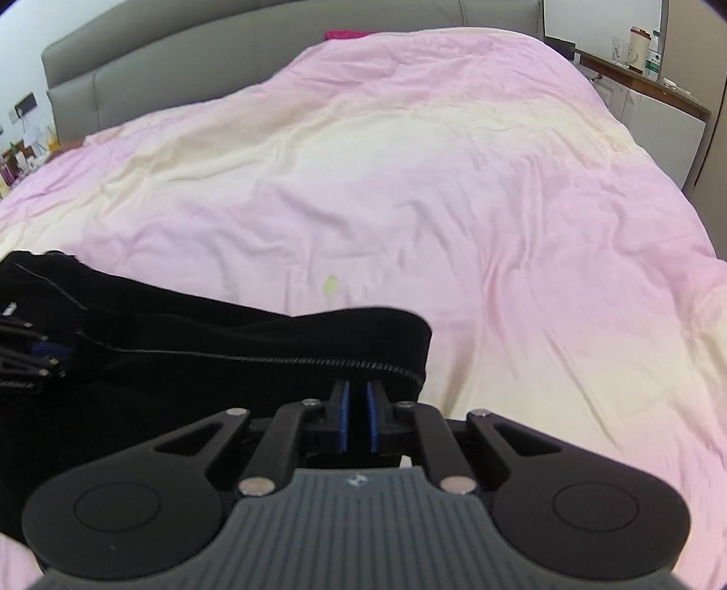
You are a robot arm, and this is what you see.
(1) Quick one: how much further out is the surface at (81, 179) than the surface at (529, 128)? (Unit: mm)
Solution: 118 mm
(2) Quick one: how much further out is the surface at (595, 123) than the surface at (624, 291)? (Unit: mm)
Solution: 195 mm
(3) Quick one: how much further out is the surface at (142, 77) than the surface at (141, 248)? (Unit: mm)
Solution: 425 mm
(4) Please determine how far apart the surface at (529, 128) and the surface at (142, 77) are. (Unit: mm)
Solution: 1150 mm
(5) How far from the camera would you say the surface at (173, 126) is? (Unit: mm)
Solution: 484 mm
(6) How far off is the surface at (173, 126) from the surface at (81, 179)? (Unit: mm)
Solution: 340 mm
